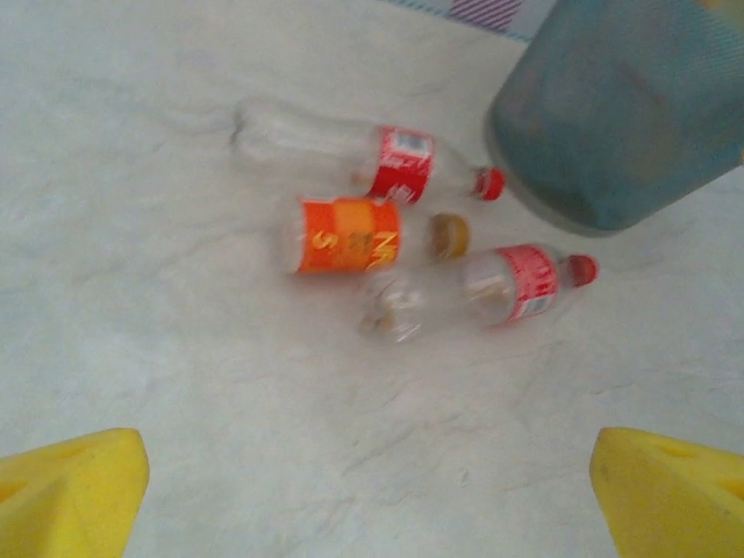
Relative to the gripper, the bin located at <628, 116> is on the right.
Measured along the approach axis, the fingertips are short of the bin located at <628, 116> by 310 mm.
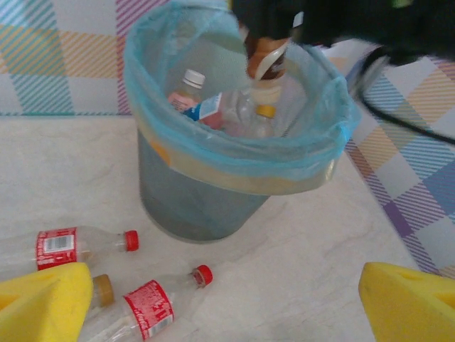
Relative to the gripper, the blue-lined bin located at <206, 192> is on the left.
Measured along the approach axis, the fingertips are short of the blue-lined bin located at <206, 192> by 220 mm.
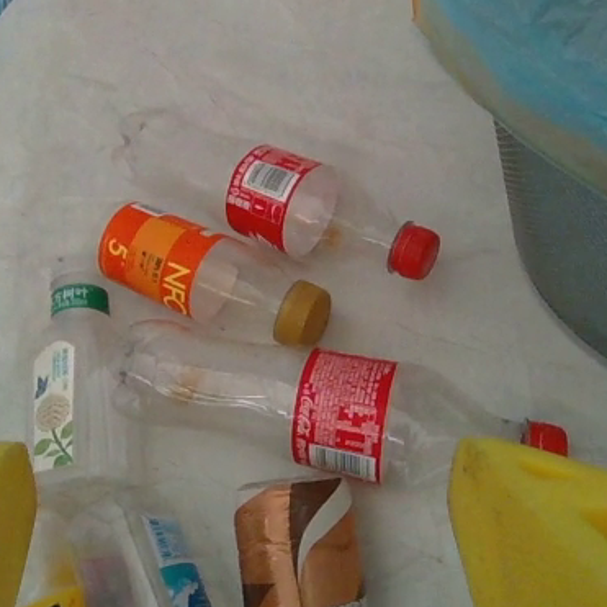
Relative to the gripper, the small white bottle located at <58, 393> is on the left.
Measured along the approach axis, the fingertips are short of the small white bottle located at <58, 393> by 234 mm.
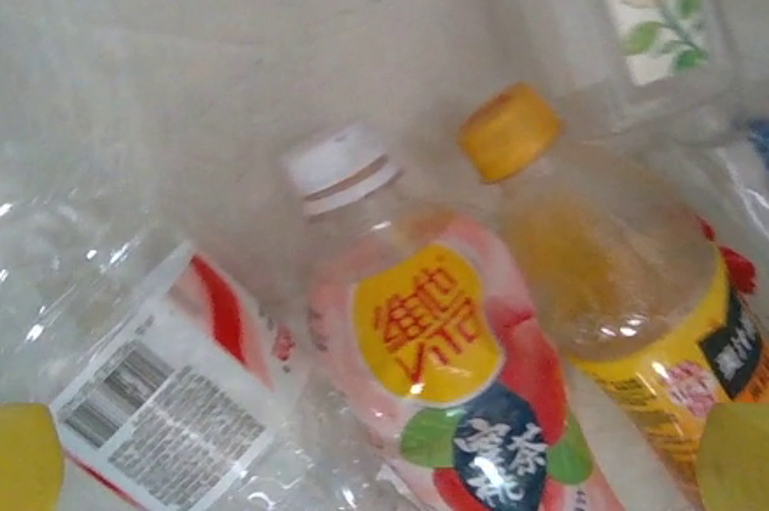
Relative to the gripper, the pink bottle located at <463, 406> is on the right.
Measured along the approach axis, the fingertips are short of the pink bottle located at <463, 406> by 72 mm.
